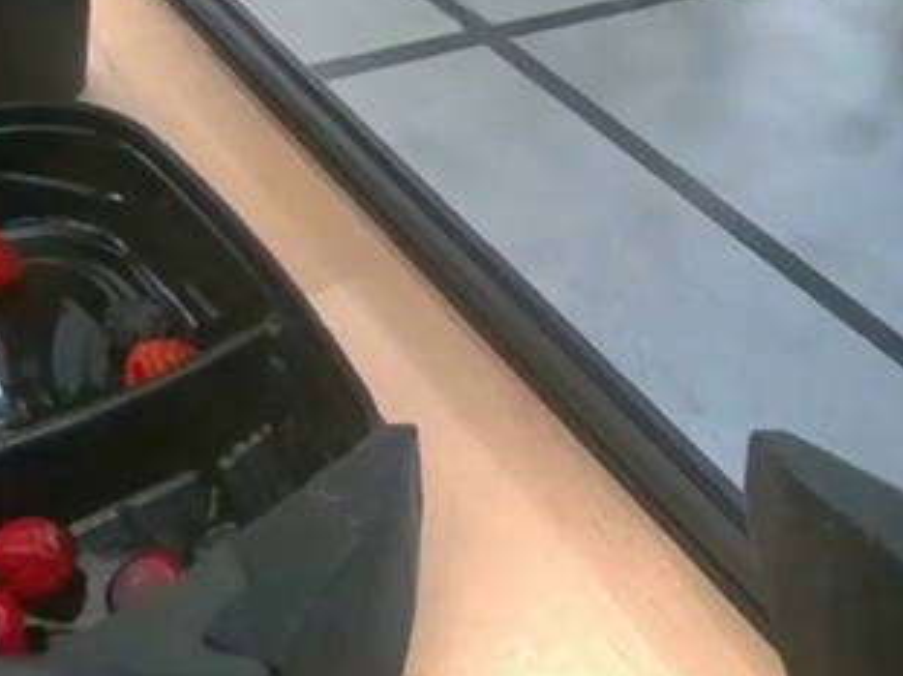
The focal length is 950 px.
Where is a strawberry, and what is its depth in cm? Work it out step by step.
Pixel: (30, 546)
Endpoints: (0, 526), (65, 583)
Size in the image = √((65 − 0)² + (583 − 526)²) = 86 px
Actual size ≈ 2.4 cm
Distance = focal length × actual size / size in the image = 950 × 2.4 / 86 = 26.5 cm
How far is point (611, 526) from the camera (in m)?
0.31
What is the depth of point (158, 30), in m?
0.49
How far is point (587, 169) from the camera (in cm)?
202.1
